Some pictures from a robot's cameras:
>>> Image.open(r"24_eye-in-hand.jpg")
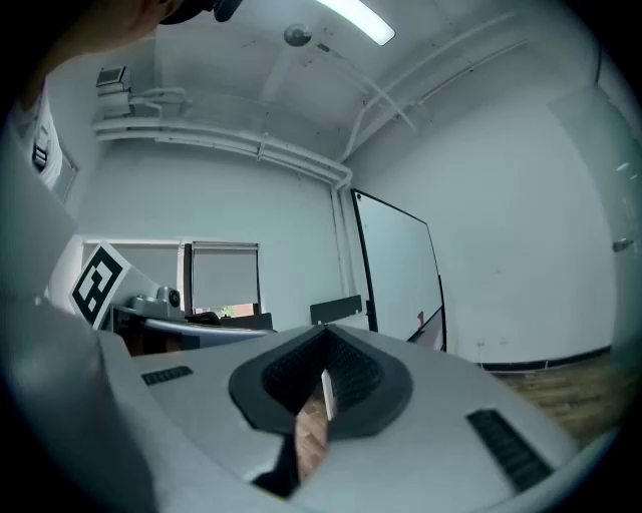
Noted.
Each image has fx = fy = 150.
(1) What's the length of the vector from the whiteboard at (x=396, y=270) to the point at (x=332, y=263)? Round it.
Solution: about 1.4m
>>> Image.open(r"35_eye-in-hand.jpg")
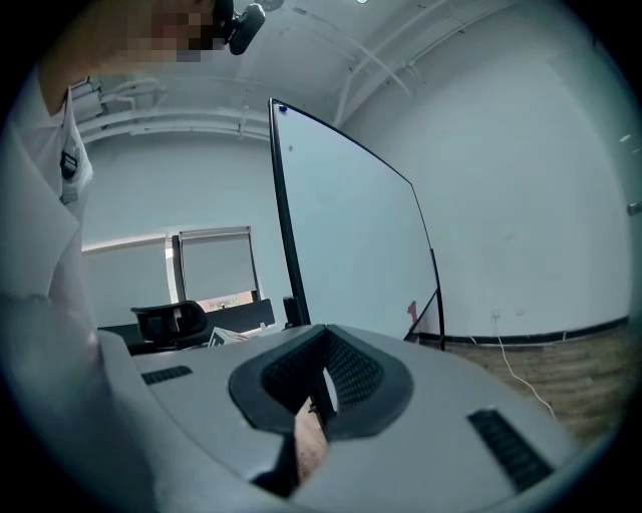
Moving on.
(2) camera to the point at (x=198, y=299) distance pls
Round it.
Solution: about 1.2m
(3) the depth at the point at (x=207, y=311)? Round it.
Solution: about 1.2m
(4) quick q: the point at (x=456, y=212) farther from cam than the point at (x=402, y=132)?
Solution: no
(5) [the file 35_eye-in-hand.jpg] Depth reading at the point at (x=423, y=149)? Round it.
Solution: about 1.3m
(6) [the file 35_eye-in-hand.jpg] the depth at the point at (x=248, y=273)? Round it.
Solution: about 1.5m
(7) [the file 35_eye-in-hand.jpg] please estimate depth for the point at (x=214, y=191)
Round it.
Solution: about 1.3m
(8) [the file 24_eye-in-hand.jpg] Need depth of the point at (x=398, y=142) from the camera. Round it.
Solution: about 1.7m
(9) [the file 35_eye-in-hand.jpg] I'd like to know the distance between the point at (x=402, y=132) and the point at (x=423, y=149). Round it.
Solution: about 0.4m
